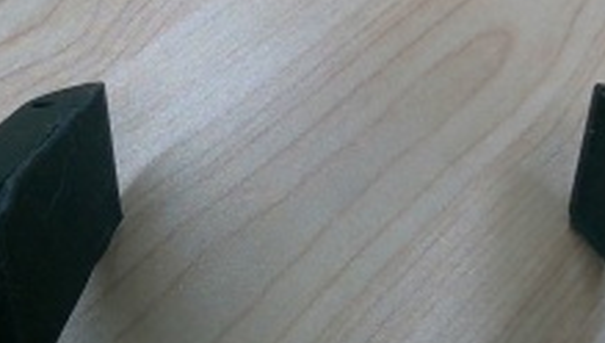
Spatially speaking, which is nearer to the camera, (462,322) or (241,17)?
(462,322)

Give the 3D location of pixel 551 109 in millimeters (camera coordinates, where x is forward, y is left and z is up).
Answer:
(120, -50, 13)

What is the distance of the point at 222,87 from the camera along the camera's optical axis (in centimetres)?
12.1

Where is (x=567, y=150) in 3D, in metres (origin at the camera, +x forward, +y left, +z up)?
(0.117, -0.052, 0.004)

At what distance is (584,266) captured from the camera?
0.358 ft

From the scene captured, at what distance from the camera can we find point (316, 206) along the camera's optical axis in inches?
4.42

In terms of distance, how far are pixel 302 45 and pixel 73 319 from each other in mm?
68

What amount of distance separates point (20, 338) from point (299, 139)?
0.205ft

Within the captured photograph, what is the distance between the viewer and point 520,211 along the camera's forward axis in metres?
0.113

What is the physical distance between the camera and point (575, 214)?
0.362 ft

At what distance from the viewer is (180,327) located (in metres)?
0.105

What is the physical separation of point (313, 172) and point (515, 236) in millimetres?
39

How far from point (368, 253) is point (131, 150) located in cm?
4.9

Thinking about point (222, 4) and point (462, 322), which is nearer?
point (462, 322)

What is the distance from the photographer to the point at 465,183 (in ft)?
0.375

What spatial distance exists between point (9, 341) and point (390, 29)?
0.091 metres

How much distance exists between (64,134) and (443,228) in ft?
0.221

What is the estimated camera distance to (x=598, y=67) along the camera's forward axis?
0.404 feet

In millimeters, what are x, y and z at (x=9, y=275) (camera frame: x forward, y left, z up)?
(66, 32, -11)

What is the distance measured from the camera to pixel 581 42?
0.410 feet
